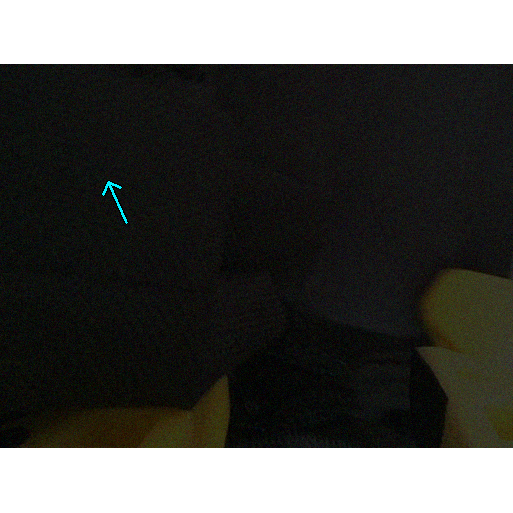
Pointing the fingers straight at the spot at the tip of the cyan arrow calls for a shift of 2.7 cm left and 4.7 cm up.
